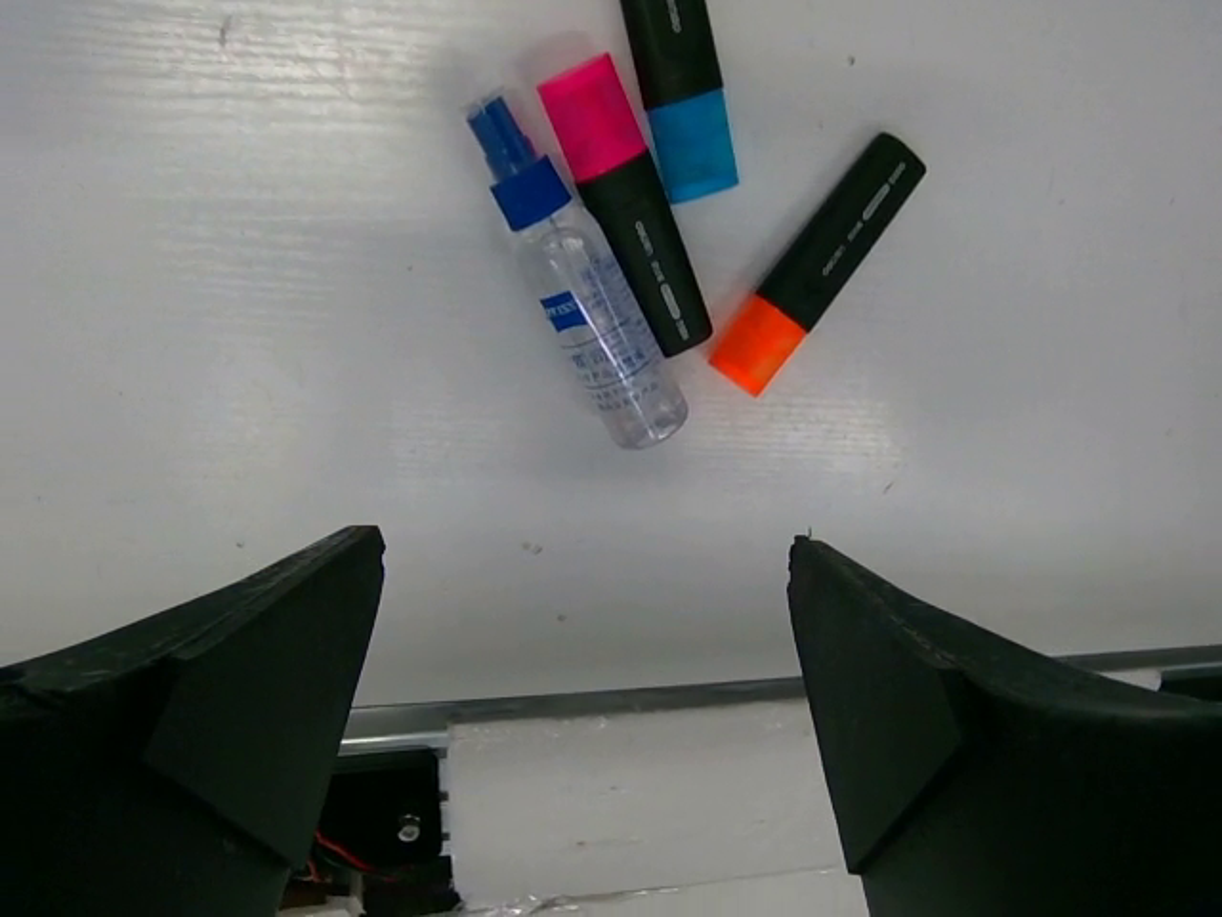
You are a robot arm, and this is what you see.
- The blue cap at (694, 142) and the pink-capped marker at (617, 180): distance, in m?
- That's roughly 0.029 meters.
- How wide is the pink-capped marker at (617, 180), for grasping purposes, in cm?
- 2.5 centimeters
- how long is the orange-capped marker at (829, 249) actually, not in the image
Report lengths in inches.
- It comes to about 4.1 inches.
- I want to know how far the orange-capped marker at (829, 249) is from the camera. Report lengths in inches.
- That's 10.9 inches.
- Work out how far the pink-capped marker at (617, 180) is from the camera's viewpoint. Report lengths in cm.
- It's roughly 25.1 centimeters from the lens.
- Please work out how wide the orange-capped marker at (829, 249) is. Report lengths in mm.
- The orange-capped marker at (829, 249): about 25 millimeters.
